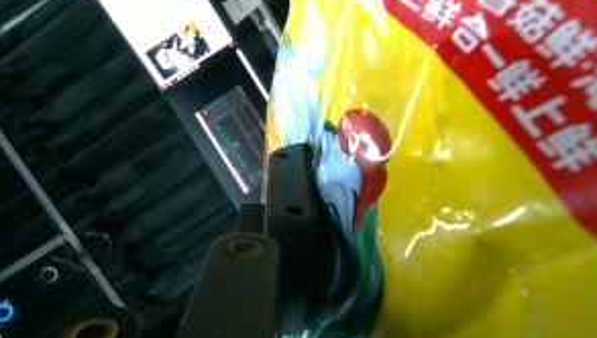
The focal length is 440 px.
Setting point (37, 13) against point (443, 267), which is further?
point (37, 13)

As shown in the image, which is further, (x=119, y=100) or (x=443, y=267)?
(x=119, y=100)

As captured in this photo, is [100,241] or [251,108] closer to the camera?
[251,108]

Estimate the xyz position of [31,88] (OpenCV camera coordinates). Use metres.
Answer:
(-1.268, -0.382, 2.094)

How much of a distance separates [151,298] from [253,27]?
1.359 meters

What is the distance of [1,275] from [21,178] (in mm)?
455

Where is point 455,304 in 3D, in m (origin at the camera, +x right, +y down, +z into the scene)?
(0.023, 0.020, 0.063)

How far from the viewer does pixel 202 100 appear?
5.791ft

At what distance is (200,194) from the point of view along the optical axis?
2101 mm

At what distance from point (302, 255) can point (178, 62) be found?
1785mm

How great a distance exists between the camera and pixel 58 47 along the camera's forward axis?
2090 millimetres

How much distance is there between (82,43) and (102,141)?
47.0 cm

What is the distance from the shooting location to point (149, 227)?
2.100 metres

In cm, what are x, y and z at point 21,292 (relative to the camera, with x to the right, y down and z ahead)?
(-126.8, 56.5, 198.5)

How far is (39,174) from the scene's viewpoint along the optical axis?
6.815 feet

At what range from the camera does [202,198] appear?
6.898 feet

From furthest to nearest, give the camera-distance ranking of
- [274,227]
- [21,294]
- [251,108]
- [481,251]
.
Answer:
[21,294] → [251,108] → [274,227] → [481,251]

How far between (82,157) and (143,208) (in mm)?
377

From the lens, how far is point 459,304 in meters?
0.063

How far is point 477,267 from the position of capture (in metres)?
0.061

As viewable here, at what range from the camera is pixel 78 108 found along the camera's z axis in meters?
2.089

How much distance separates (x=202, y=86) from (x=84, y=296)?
1.118 metres

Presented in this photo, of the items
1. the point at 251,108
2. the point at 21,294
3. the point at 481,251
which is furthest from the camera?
the point at 21,294
